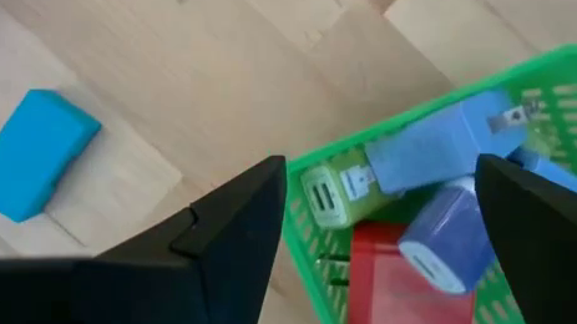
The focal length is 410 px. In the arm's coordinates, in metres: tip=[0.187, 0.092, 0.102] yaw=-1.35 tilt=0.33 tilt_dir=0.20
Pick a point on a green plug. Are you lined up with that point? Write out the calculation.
Green plug: pixel (324, 198)
Spot straight below the gripper: (372, 142)
Error right in the picture ~ -0.021 m
Error up in the picture ~ -0.026 m
Picture right, in the arm's axes = (cos(yaw), sin(yaw)) = (cos(-1.35), sin(-1.35)) = (0.219, -0.976)
Picture up, in the arm's axes = (-sin(yaw), cos(yaw)) = (0.976, 0.219)
Move = error right * picture right + error up * picture up = -0.021 * (0.219, -0.976) + (-0.026) * (0.976, 0.219) = (-0.030, 0.015) m
Target = tip + move = (0.187, 0.092) + (-0.030, 0.015) = (0.157, 0.107) m
Length of the move = sqrt((-0.030)**2 + 0.015**2) = 0.034 m
Lined up (within 0.02 m)? 0.034 >= 0.02, so no
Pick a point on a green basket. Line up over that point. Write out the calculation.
Green basket: pixel (575, 86)
Spot straight below the gripper: (372, 142)
Error right in the picture ~ 0.093 m
Error up in the picture ~ 0.025 m
Picture right, in the arm's axes = (cos(yaw), sin(yaw)) = (cos(-1.35), sin(-1.35)) = (0.219, -0.976)
Picture up, in the arm's axes = (-sin(yaw), cos(yaw)) = (0.976, 0.219)
Move = error right * picture right + error up * picture up = 0.093 * (0.219, -0.976) + 0.025 * (0.976, 0.219) = (0.045, -0.085) m
Target = tip + move = (0.187, 0.092) + (0.045, -0.085) = (0.232, 0.007) m
Length of the move = sqrt(0.045**2 + (-0.085)**2) = 0.096 m
Lined up before moving (within 0.02 m)? 0.096 >= 0.02, so no
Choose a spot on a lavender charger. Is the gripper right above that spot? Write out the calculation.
Lavender charger: pixel (443, 151)
Spot straight below the gripper: (372, 142)
Error right in the picture ~ 0.027 m
Error up in the picture ~ -0.001 m
Picture right, in the arm's axes = (cos(yaw), sin(yaw)) = (cos(-1.35), sin(-1.35)) = (0.219, -0.976)
Picture up, in the arm's axes = (-sin(yaw), cos(yaw)) = (0.976, 0.219)
Move = error right * picture right + error up * picture up = 0.027 * (0.219, -0.976) + (-0.001) * (0.976, 0.219) = (0.005, -0.027) m
Target = tip + move = (0.187, 0.092) + (0.005, -0.027) = (0.192, 0.065) m
Length of the move = sqrt(0.005**2 + (-0.027)**2) = 0.027 m
Lined up (within 0.02 m)? 0.027 >= 0.02, so no
